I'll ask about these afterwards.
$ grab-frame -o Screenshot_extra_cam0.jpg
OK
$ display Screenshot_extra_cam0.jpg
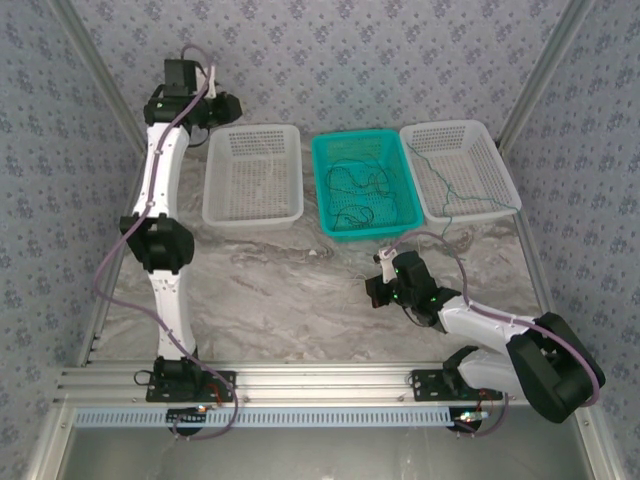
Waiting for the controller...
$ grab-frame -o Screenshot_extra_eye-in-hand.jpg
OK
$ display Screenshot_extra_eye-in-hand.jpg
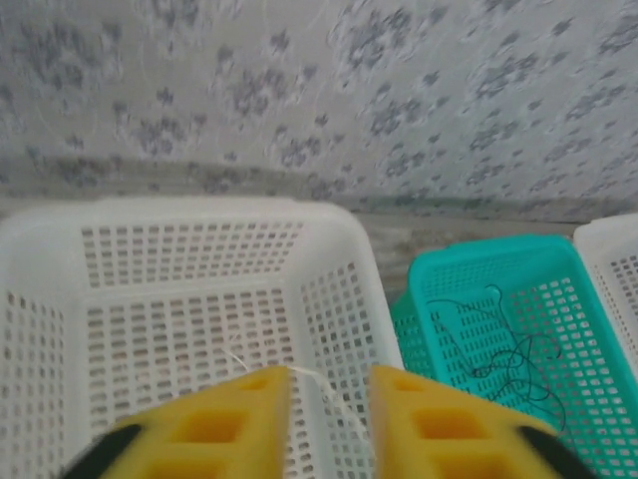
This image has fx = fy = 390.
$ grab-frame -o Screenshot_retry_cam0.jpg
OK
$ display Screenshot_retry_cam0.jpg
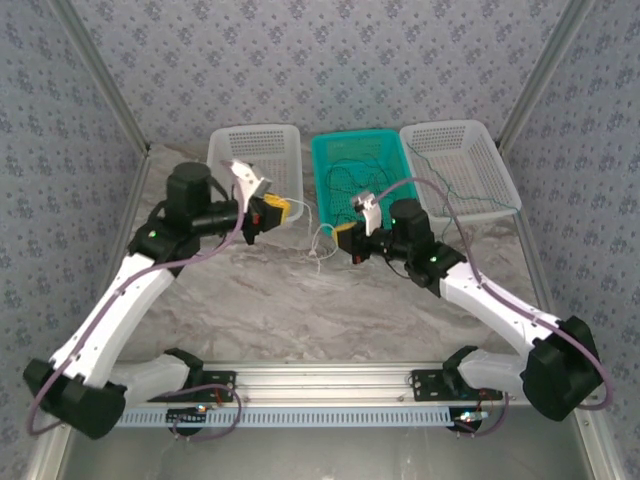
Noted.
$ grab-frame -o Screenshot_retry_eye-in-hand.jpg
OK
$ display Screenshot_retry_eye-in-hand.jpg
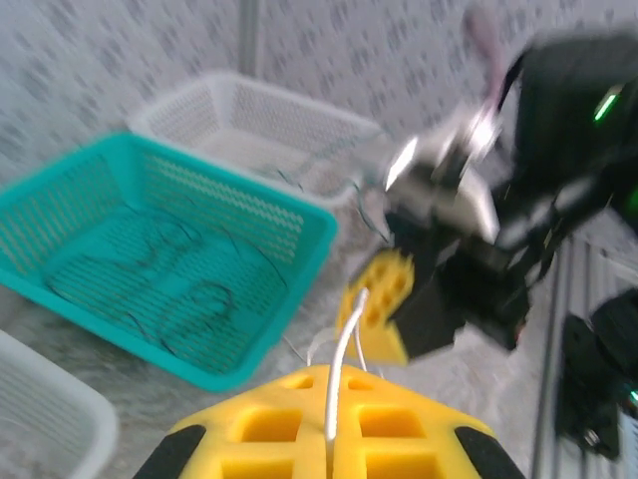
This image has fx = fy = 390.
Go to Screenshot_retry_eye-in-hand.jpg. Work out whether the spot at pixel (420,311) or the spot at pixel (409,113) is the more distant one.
The spot at pixel (409,113)
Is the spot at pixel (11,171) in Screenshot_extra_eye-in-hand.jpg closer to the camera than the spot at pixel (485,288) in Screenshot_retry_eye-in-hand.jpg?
Nope
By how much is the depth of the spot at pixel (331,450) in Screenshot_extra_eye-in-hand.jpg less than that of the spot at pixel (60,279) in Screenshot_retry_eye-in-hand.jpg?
4.9 inches
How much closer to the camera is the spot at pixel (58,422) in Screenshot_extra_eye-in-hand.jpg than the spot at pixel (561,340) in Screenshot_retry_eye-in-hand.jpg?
11.0 inches
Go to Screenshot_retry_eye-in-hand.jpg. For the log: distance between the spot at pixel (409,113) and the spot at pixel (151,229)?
20.0 inches
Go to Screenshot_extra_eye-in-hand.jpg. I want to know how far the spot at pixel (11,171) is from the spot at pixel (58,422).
7.8 inches
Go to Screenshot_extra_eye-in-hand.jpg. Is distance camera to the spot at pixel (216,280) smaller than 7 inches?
Nope
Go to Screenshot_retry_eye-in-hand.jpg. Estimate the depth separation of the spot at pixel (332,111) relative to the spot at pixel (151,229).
5.4 inches
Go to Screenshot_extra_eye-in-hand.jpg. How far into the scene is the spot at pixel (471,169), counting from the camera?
17.1 inches
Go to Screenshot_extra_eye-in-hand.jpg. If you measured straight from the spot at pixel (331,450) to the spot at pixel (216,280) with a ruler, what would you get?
7.4 inches
